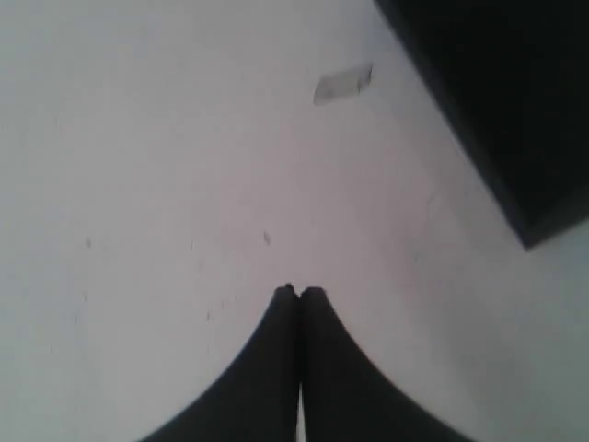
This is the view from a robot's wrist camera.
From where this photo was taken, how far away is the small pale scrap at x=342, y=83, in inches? 14.9 in, roughly.
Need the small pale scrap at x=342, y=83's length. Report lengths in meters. Approximately 0.049 m.
